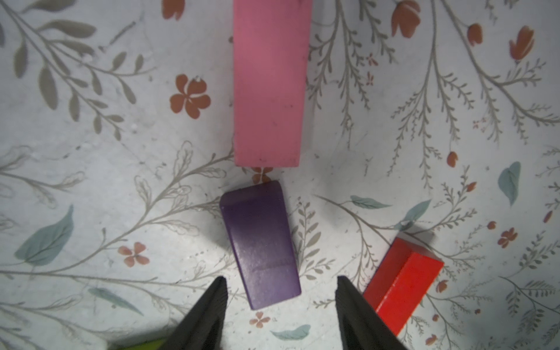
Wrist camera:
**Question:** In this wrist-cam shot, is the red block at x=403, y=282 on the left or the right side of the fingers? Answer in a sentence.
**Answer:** With respect to the fingers, the red block at x=403, y=282 is located on the right.

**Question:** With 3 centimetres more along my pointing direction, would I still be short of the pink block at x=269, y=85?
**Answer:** No.

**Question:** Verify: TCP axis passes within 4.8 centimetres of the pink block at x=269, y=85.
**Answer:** No.

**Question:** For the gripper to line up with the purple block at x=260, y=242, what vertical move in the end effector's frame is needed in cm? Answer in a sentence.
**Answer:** For the arm to point straight at the purple block at x=260, y=242, its up/down shift in the gripper's own frame is 1.9 centimetres up.

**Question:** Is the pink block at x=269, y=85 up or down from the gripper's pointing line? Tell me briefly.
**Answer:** You'd move up.

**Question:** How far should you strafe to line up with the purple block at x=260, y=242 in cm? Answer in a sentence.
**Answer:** Relative to the jaws, the side-to-side position of the purple block at x=260, y=242 is 0.9 centimetres to the left.

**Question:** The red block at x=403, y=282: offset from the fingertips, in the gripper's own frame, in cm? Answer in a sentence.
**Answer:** Move the gripper 7.6 centimetres to the right, 2.1 centimetres down and 1.7 centimetres forward.

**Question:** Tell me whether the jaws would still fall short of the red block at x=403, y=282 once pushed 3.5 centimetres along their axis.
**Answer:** No.

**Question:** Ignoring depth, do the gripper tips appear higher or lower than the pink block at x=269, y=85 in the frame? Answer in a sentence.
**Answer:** In the frame, the gripper tips appear lower than the pink block at x=269, y=85.

